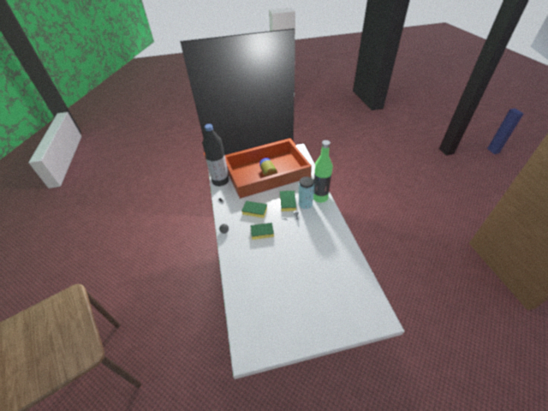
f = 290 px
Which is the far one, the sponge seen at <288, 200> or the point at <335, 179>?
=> the point at <335, 179>
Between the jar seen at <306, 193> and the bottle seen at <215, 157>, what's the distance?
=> approximately 0.44 m
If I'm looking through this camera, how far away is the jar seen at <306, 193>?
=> approximately 1.26 m
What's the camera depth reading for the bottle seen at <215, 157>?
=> approximately 1.34 m
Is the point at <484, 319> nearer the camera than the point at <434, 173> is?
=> yes
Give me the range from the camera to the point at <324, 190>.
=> approximately 1.31 m
